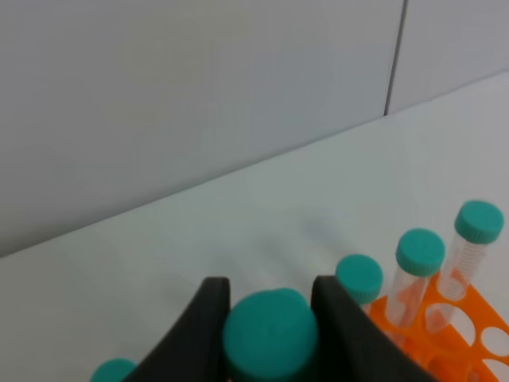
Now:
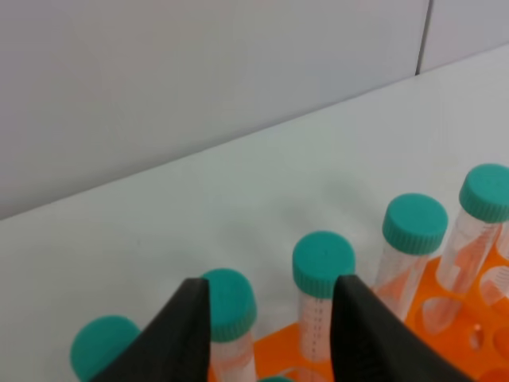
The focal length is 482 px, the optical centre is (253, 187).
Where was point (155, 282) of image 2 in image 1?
[145, 312]
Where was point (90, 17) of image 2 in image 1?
[87, 75]
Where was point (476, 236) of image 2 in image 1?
[409, 287]
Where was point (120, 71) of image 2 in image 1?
[114, 119]
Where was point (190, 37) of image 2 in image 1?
[177, 88]
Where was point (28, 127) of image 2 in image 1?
[30, 170]
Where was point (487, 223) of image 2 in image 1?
[416, 278]
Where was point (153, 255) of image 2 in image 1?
[143, 285]
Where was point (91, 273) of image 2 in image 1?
[88, 303]
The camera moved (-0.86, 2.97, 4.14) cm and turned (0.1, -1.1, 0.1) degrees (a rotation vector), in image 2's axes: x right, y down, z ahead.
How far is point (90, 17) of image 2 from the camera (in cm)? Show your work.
In image 1: (87, 75)
Lens distortion: small
With the camera's turn undone = (87, 75) rotated by (-0.1, 1.1, -0.1) degrees = (97, 77)
Shift in y = 77 - 17 = 60 px
Pixels from centre = 77 - 187 = -110 px
Depth = (focal length * move down - pixels from centre * move ahead) / shift = (482 * 2.97 - (-110) * 4.14) / 60 = (1431.54 - (-455.4)) / 60 = 1886.94 / 60 = 31.4 cm
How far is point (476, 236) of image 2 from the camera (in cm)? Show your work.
In image 1: (409, 287)
Lens distortion: small
With the camera's turn undone = (409, 287) rotated by (-0.1, 1.1, -0.1) degrees = (420, 288)
Shift in x = 420 - 476 = -56 px
Pixels from centre = 420 - 253 = 167 px
Depth = (focal length * move right - pixels from centre * move ahead) / shift = (482 * (-0.86) - 167 * 4.14) / (-56) = (-414.52 - 691.38) / (-56) = -1105.9 / (-56) = 19.7 cm
